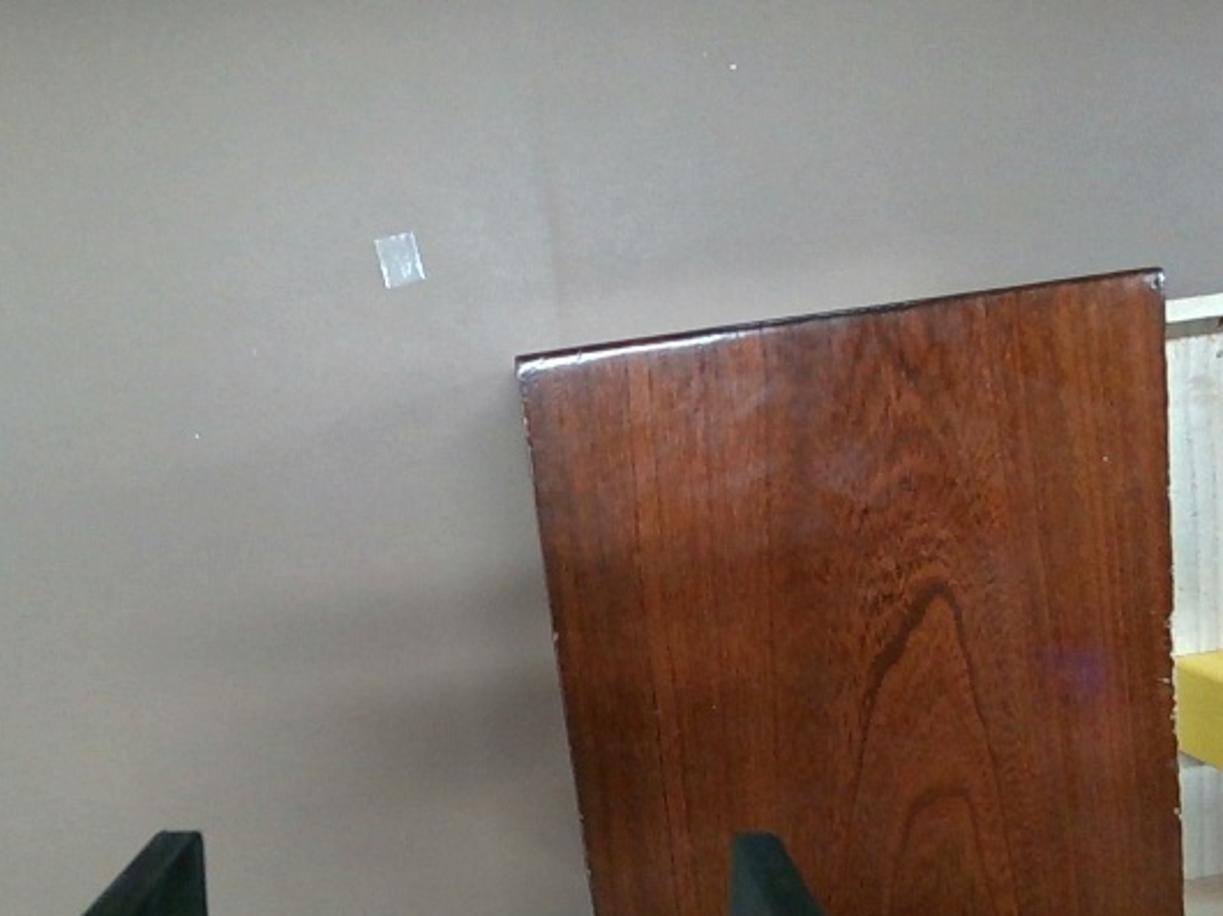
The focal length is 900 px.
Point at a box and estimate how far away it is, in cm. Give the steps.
Pixel: (1219, 716)
Opposite edges: (1213, 654), (1213, 764)
Size in the image = 764 - 654 = 110 px
True size ~ 5.4 cm
Distance from the camera = focal length * true size / size in the image = 900 * 5.4 / 110 = 44.2 cm
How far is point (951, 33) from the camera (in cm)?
51.9
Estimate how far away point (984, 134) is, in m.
0.529
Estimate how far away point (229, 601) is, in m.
0.563
